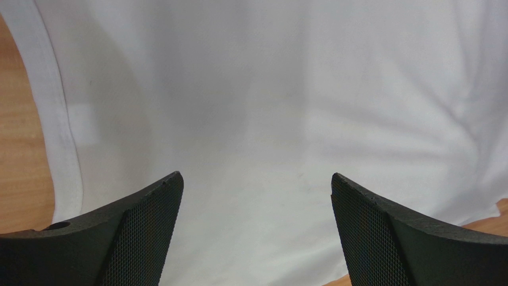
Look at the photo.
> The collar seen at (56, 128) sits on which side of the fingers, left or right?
Easy: left.
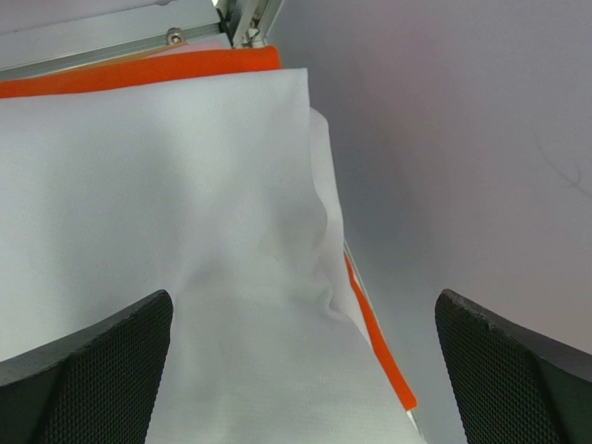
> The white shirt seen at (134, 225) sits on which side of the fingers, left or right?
Easy: left.
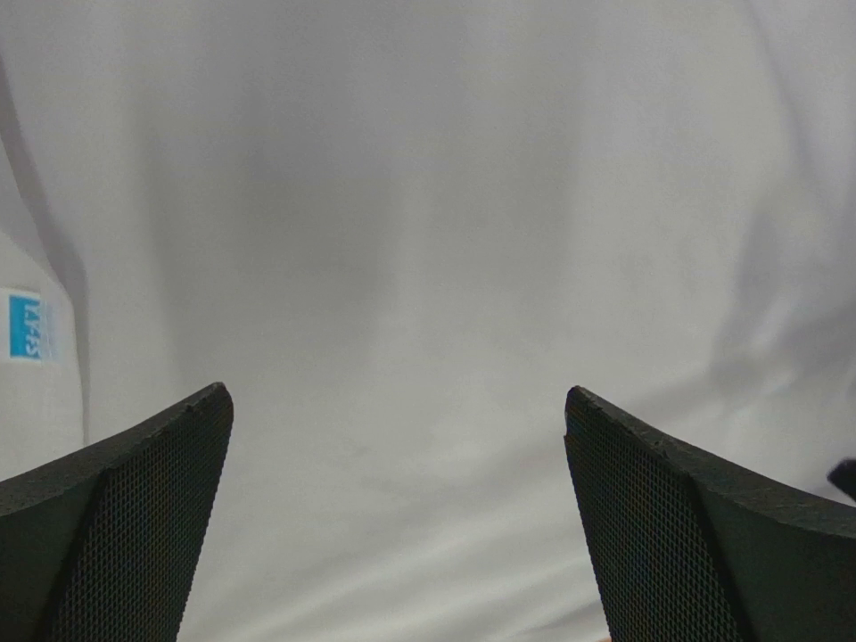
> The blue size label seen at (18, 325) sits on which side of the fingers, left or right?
Easy: left.
